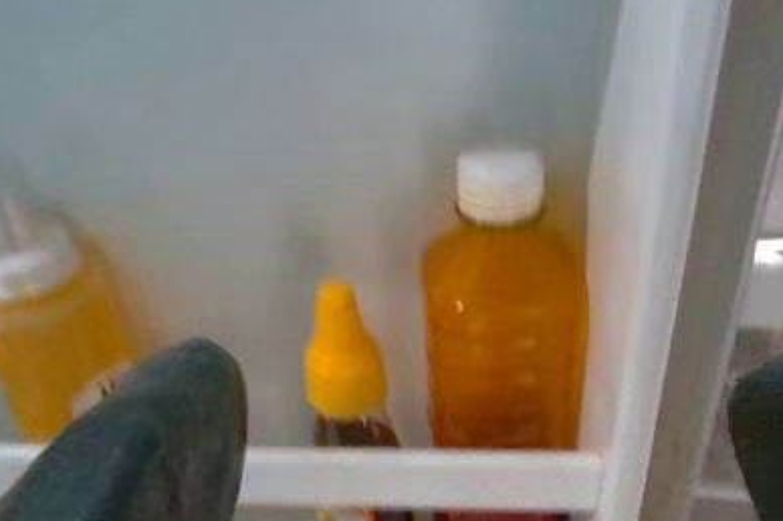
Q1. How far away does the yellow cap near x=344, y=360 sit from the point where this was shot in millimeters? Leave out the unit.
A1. 307

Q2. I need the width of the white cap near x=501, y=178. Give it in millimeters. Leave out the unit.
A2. 29

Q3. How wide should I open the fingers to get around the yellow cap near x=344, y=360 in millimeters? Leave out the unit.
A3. 27

